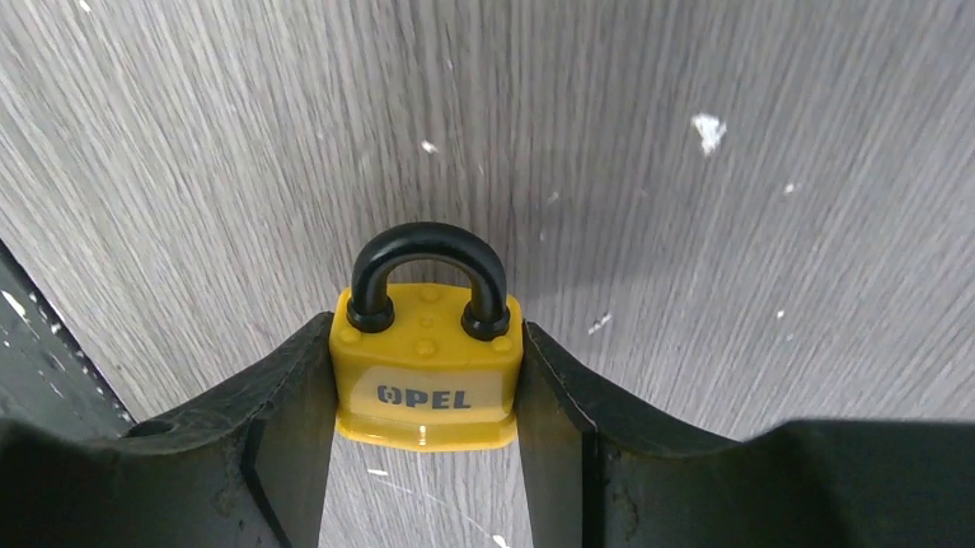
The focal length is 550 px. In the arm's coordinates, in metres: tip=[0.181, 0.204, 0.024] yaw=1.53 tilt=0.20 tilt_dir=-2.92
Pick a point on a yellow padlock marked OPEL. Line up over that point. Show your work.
Yellow padlock marked OPEL: at (426, 337)
Going straight down, the gripper lands at: (427, 328)
Gap right in the image ≈ 0.000 m
Gap up in the image ≈ 0.016 m
Image right, in the arm's axes = (cos(yaw), sin(yaw)) = (cos(1.53), sin(1.53)) = (0.041, 0.999)
Image up, in the arm's axes = (-sin(yaw), cos(yaw)) = (-0.999, 0.041)
Move = gap right × image right + gap up × image up = 0.000 × (0.041, 0.999) + 0.016 × (-0.999, 0.041) = (-0.016, 0.001) m
New position = tip + move = (0.181, 0.204) + (-0.016, 0.001) = (0.165, 0.205) m
Distance to move = √((-0.016)² + 0.001²) = 0.016 m
Lined up before the move (within 0.02 m)? 0.016 < 0.02, so yes
